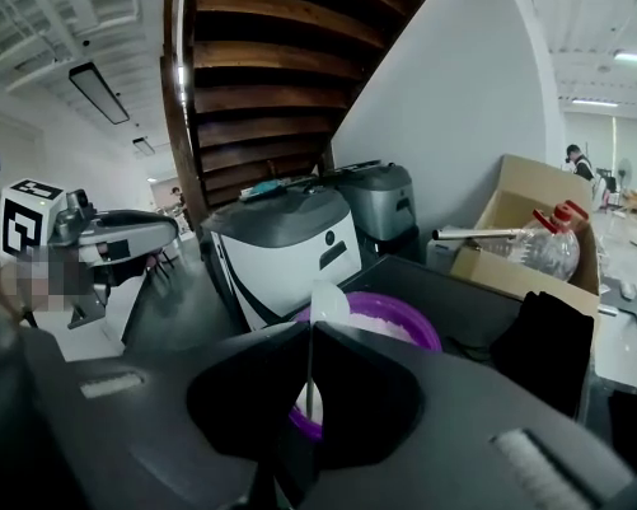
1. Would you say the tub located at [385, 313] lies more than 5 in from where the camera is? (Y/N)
Y
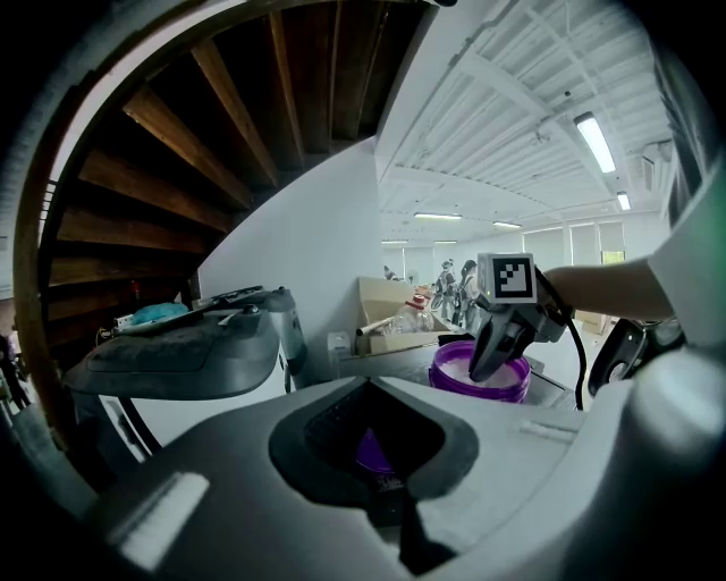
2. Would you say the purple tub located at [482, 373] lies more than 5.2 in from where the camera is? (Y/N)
Y
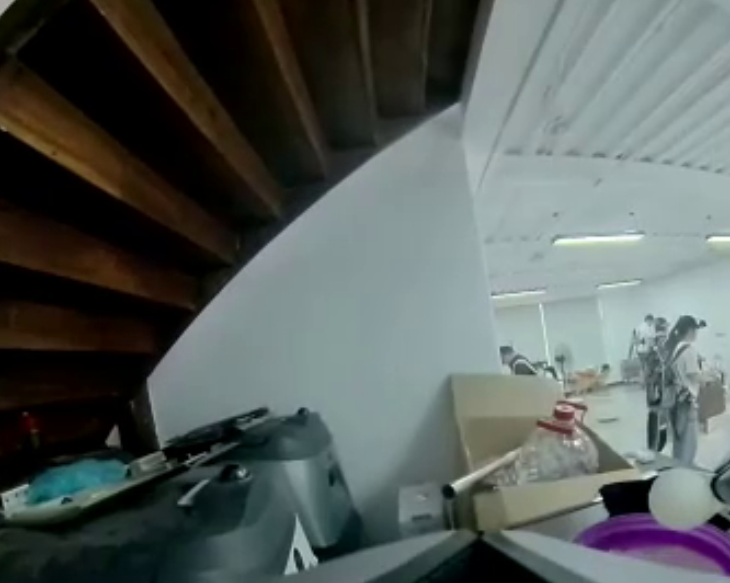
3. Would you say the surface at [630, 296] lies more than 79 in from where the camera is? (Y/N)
Y
